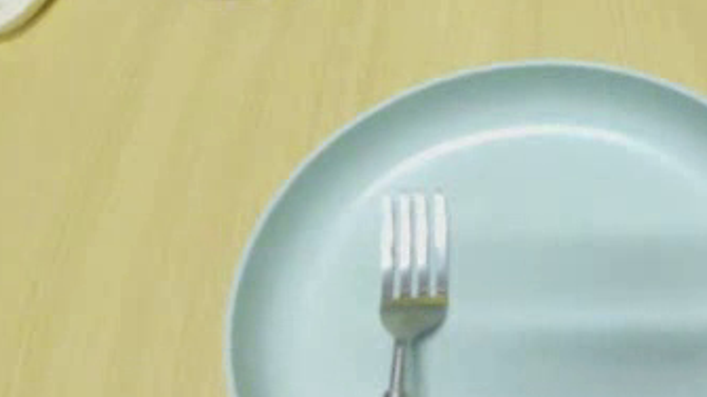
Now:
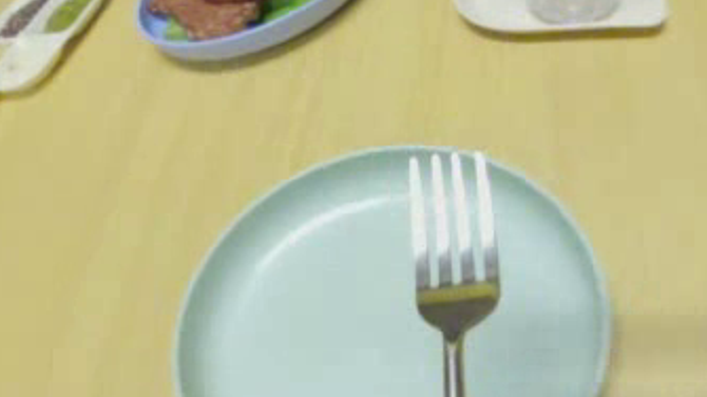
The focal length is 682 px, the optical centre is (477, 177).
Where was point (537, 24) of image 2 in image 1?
out of view
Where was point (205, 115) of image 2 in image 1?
[239, 41]
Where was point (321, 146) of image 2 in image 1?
[401, 72]
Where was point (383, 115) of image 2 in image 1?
[477, 33]
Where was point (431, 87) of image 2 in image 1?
[534, 2]
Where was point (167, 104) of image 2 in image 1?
[188, 32]
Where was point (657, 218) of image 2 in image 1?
out of view
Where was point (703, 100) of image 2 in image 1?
out of view
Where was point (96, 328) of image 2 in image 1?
[103, 314]
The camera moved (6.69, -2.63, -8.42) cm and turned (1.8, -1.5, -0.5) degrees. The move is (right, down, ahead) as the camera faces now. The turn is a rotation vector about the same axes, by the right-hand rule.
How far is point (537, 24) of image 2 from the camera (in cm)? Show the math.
Match in image 1: out of view, so can't triangulate
Depth: about 43.6 cm
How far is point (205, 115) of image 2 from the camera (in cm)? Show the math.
Match in image 1: (239, 41)
Lens distortion: too large to triangulate
Depth: about 44.2 cm
